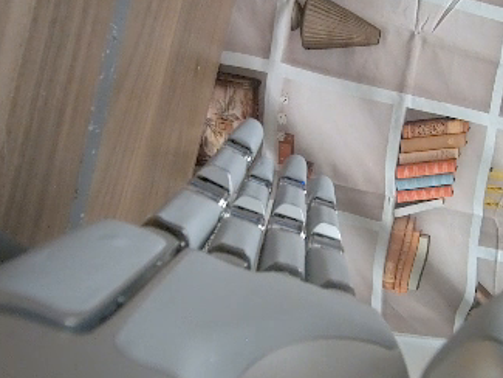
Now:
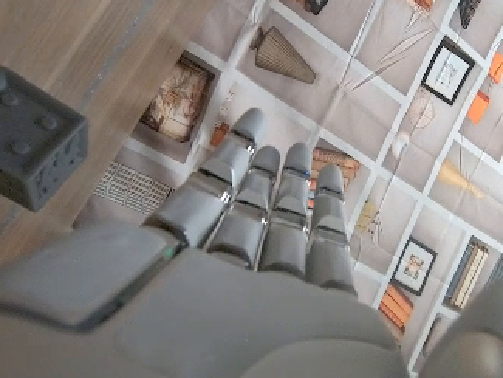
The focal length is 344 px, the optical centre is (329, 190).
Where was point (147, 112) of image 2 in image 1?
[201, 151]
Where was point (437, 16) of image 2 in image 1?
out of view
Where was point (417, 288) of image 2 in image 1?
out of view
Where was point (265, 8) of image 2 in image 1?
out of view
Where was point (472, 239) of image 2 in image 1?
out of view
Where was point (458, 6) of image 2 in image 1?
out of view
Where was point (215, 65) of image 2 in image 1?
[258, 68]
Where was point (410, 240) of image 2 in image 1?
out of view
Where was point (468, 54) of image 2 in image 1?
out of view
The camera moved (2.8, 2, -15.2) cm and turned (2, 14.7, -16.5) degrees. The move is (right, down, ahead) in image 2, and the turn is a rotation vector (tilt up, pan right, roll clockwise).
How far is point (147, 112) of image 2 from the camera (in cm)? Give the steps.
Match in image 1: (201, 151)
Lens distortion: small, but non-square pixels can throw off triangulation
Estimated depth ≈ 60.3 cm
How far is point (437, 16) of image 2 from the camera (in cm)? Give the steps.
Match in image 1: out of view, so can't triangulate
Estimated depth ≈ 75.0 cm
